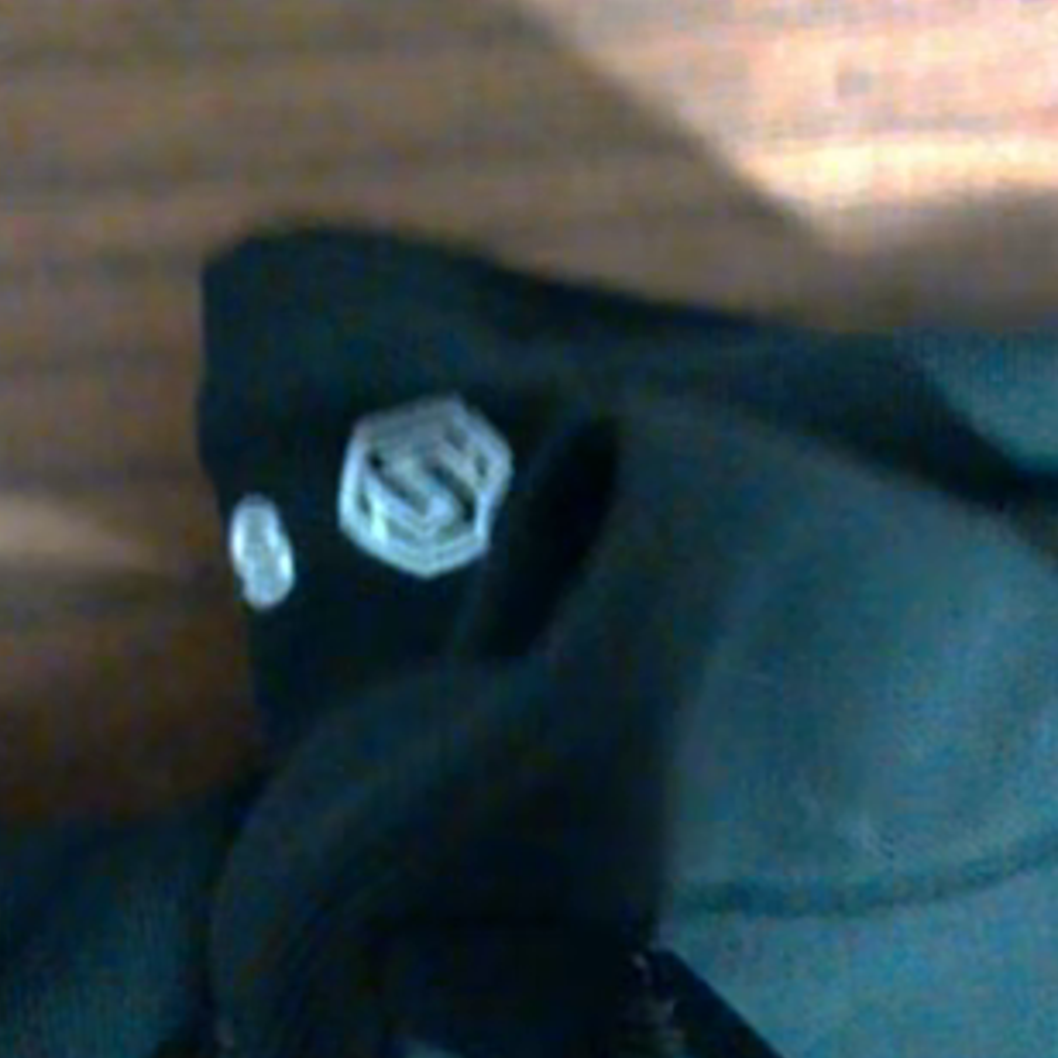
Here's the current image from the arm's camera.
The width of the white logo near (x=427, y=475) is 0.6 in.
The picture puts the white logo near (x=427, y=475) at a depth of 4.5 in.
